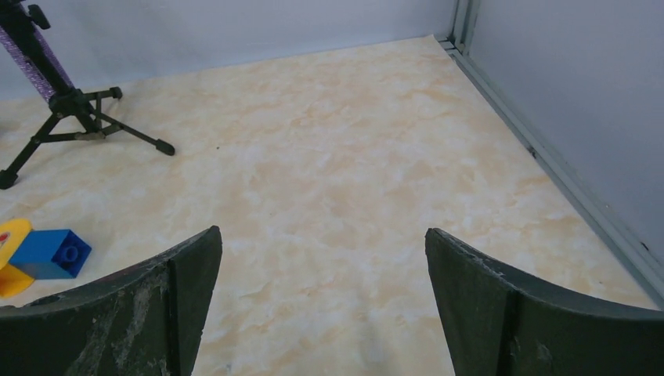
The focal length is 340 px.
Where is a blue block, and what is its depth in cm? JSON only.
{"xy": [49, 258], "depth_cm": 27.6}
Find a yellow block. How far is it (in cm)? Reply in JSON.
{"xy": [17, 281], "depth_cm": 29.3}
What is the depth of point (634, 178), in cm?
31.7
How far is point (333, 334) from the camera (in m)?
0.250
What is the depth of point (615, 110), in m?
0.328
